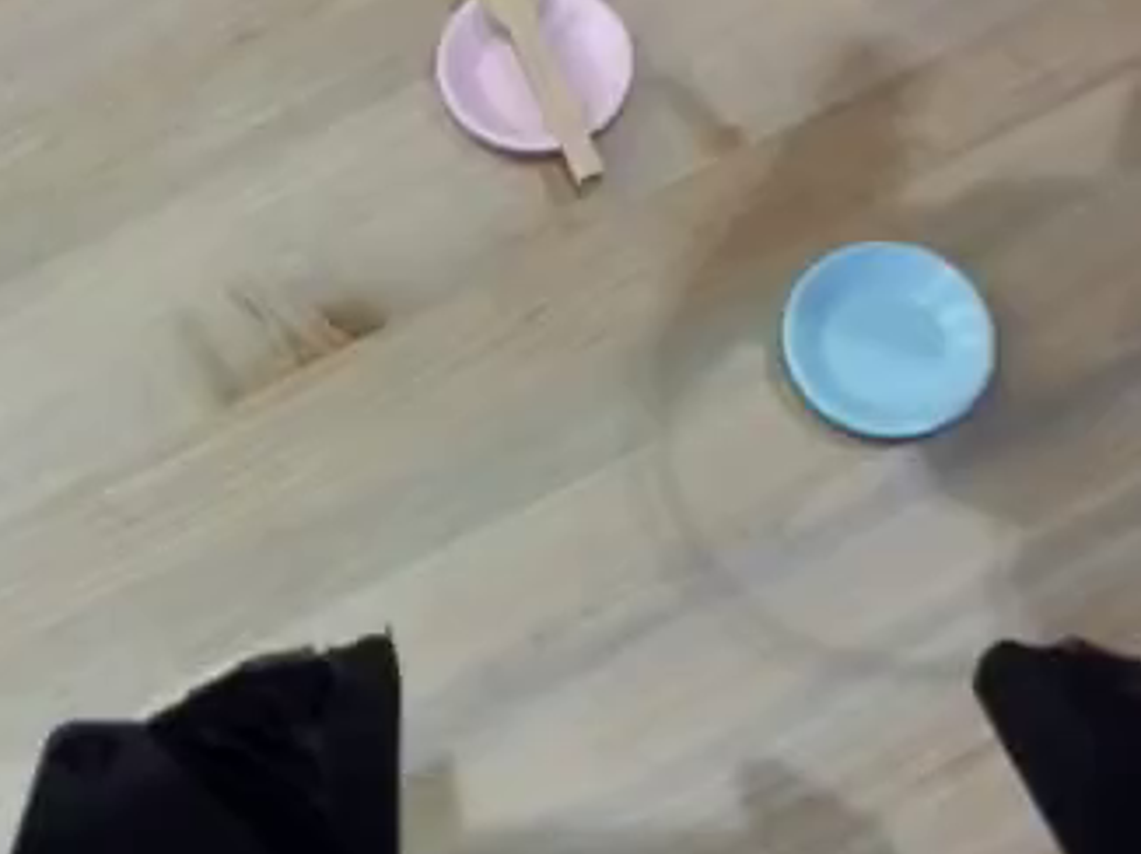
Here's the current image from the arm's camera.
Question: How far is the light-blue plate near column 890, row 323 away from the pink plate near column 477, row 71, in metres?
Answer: Approximately 0.195 metres.

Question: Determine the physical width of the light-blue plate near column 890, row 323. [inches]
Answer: Approximately 3.2 inches.

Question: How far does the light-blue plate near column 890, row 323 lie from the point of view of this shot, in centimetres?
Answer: Approximately 49.3 centimetres.

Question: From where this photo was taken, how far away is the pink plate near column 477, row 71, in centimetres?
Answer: Approximately 52.6 centimetres.

